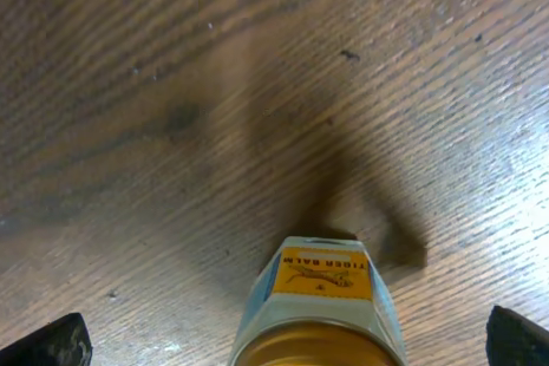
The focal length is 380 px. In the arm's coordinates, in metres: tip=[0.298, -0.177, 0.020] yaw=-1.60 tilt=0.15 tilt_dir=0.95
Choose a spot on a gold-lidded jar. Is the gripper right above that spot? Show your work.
Gold-lidded jar: pixel (319, 337)
Going straight down, the gripper lands at: (272, 335)
Gap right in the picture ≈ 0.012 m
Gap up in the picture ≈ 0.012 m
Picture right, in the arm's axes = (cos(yaw), sin(yaw)) = (cos(-1.60), sin(-1.60)) = (-0.029, -1.000)
Picture up, in the arm's axes = (-sin(yaw), cos(yaw)) = (1.000, -0.029)
Move = gap right × picture right + gap up × picture up = 0.012 × (-0.029, -1.000) + 0.012 × (1.000, -0.029) = (0.012, -0.012) m
Goal = tip + move = (0.298, -0.177) + (0.012, -0.012) = (0.310, -0.189) m
Distance to move = √(0.012² + (-0.012)²) = 0.017 m
Lined up (within 0.02 m)? 0.017 < 0.02, so yes
